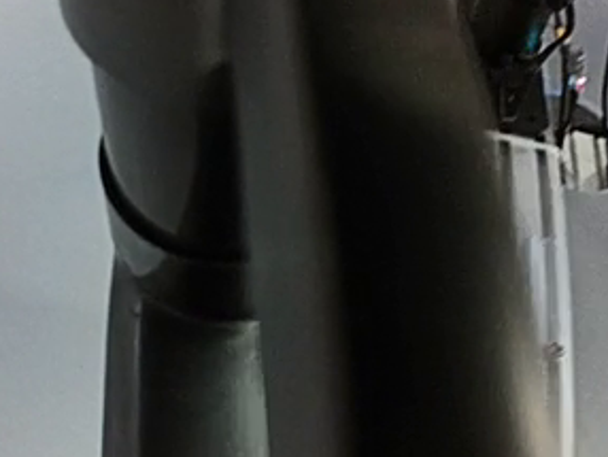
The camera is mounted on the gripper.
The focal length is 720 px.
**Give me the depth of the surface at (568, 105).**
55.0 centimeters or so.

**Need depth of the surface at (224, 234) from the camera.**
Its depth is about 7.2 centimeters.

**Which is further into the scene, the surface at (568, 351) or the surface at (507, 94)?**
The surface at (507, 94) is further.

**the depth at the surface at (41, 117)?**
I'd estimate 49.5 centimeters.

